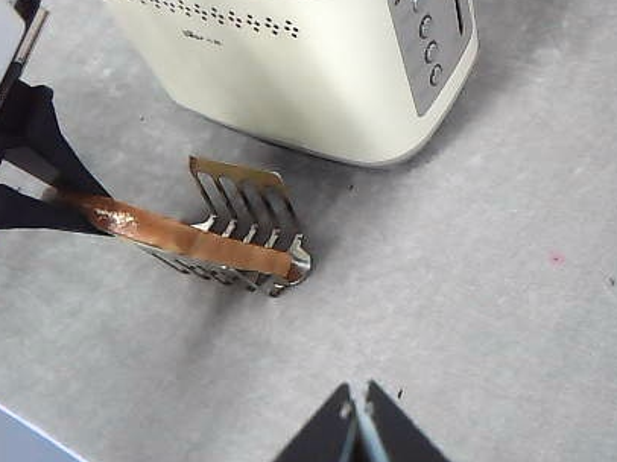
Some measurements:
Operator: Distance of the spot seen at (187, 245) from the lens?
Robot: 14.9 inches.
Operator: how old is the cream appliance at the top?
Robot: can't tell from the photo
Operator: What's the spatial distance between the toaster seen at (303, 43) and the spot seen at (187, 245)?
Robot: 5.2 inches.
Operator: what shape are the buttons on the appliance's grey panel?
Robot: round
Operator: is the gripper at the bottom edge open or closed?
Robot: looks closed
Operator: How far into the scene is the toaster seen at (303, 43), counting from the camera?
Robot: 15.6 inches.
Operator: Determine whether pixel (423, 169) or pixel (508, 443) is closer to the camera.
Robot: Pixel (508, 443).
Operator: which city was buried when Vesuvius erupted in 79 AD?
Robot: Pompeii (Herculaneum too)
